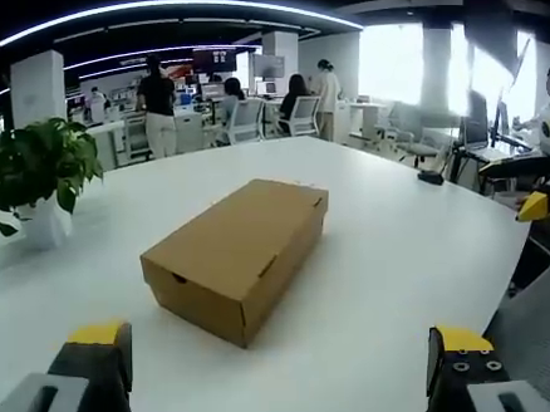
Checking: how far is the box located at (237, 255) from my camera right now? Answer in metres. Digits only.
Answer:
0.310
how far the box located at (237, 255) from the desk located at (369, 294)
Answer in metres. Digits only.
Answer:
0.204
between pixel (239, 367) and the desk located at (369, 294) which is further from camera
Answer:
desk located at (369, 294)
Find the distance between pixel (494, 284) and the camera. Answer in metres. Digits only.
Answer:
0.336
